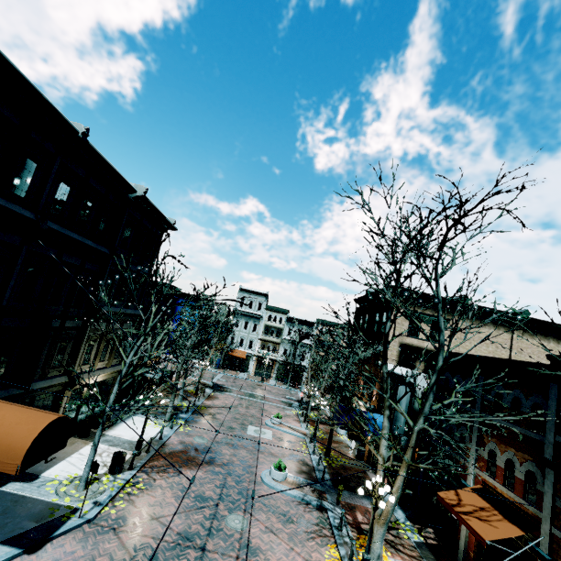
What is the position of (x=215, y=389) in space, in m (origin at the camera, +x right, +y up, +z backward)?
(-7.65, -13.02, -34.39)

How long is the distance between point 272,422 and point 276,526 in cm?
1370

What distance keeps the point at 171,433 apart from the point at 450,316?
23127 millimetres

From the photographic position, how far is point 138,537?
1062cm

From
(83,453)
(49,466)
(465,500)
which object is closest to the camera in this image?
(465,500)

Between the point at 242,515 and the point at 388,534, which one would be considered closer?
the point at 242,515

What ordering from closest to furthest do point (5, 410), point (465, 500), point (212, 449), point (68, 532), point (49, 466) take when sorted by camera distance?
point (5, 410), point (68, 532), point (465, 500), point (49, 466), point (212, 449)

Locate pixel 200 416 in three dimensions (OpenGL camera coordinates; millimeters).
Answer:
(-6780, -11624, -24540)

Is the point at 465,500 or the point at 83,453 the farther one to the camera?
the point at 83,453

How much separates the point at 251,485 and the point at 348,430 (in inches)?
279

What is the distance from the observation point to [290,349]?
50381mm

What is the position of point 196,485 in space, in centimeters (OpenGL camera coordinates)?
(-426, -1047, -1468)

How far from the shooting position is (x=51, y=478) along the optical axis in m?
12.5

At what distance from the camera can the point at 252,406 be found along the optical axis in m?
31.2

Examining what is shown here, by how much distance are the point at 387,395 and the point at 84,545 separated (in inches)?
498

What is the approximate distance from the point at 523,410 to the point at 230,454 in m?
16.2

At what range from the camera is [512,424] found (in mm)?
12123

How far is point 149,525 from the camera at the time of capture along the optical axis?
446 inches

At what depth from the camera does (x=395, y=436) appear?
19038 mm

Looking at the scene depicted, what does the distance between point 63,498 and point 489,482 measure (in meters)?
17.8

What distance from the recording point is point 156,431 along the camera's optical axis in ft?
63.9

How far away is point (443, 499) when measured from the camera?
12397 mm

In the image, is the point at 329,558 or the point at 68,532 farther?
the point at 329,558
